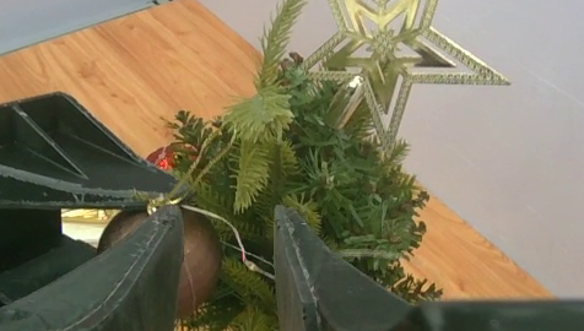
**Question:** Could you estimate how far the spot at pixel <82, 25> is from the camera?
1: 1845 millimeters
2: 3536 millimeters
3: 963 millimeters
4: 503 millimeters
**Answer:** 3

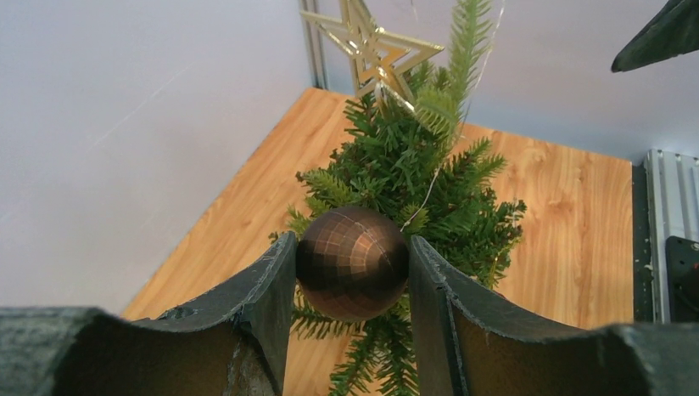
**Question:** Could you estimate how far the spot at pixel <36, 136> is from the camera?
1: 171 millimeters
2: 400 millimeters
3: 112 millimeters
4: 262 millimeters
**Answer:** 2

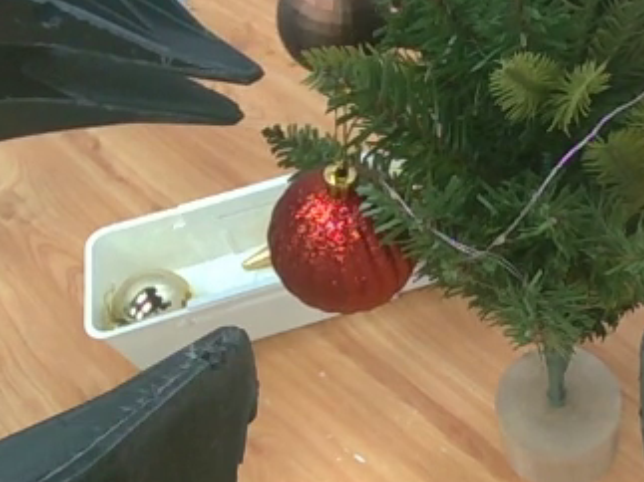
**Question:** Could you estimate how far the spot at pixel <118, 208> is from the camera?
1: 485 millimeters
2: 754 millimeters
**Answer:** 2

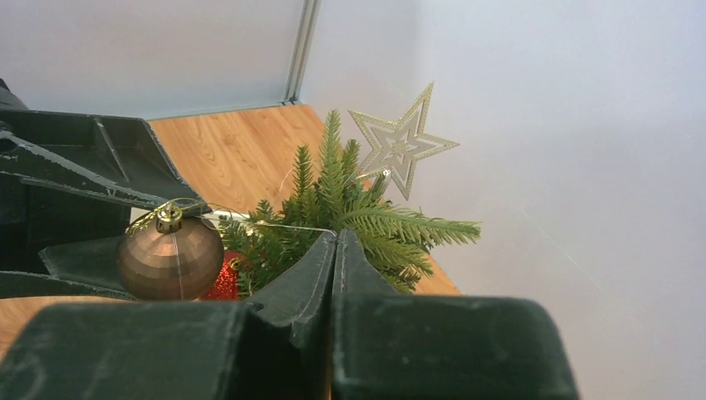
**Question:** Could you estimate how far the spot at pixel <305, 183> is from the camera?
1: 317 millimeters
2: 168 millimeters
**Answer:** 1

